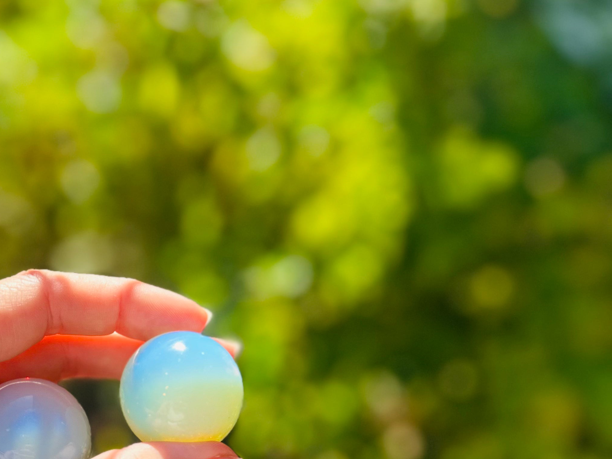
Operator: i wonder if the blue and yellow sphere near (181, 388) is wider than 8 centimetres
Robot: Nope
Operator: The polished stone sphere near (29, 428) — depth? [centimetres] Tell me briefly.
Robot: It's roughly 33.0 centimetres from the lens.
